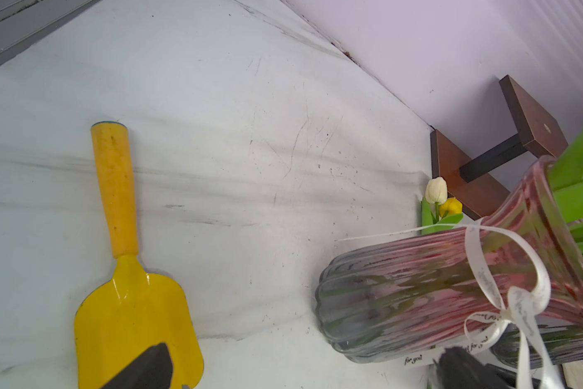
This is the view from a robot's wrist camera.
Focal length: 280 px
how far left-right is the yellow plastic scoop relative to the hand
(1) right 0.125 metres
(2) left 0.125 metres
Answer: 2
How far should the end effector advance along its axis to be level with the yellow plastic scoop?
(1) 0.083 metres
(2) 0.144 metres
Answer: 1
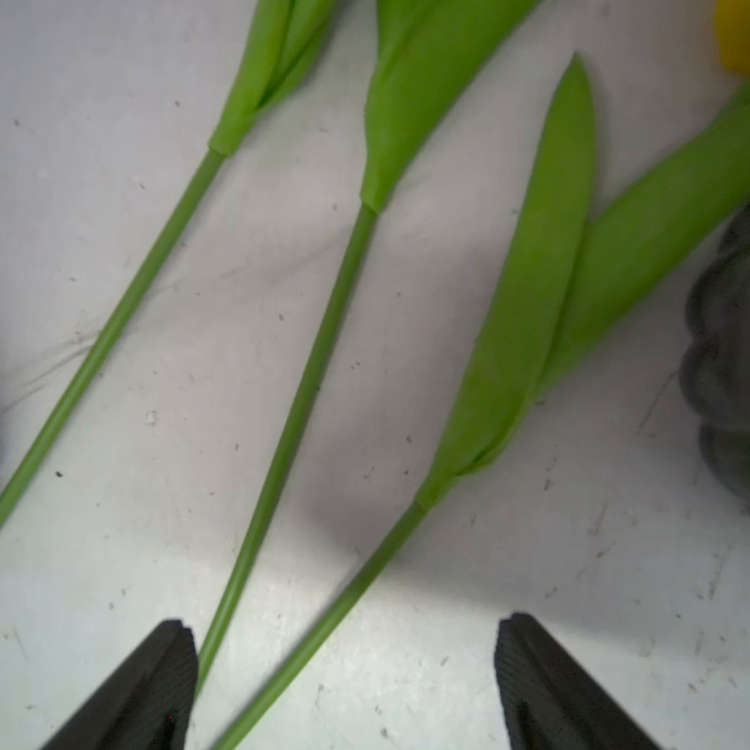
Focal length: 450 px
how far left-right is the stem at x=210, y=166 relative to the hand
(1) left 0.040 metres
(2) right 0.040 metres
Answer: 1
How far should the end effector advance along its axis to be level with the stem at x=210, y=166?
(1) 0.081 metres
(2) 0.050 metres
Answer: 1
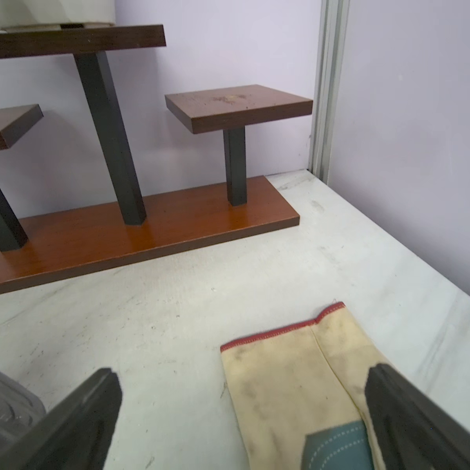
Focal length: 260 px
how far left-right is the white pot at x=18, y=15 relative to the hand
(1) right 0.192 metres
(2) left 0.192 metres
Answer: 2
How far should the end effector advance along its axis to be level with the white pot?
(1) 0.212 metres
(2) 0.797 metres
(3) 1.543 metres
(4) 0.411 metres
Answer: 1
